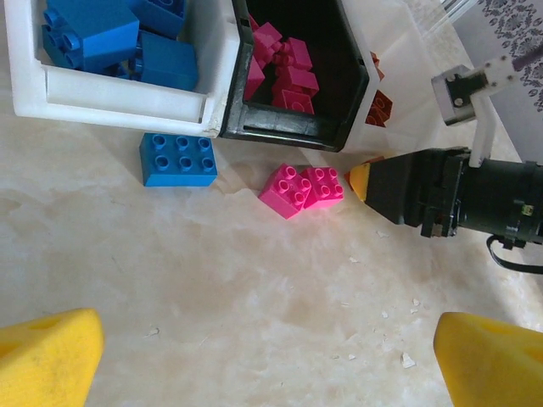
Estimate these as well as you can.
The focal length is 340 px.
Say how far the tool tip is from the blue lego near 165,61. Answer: 0.208 m, roughly.
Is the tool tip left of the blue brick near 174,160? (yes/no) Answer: No
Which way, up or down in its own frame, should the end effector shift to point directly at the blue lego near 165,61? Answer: It's up.
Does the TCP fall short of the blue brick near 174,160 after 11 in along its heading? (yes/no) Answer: No
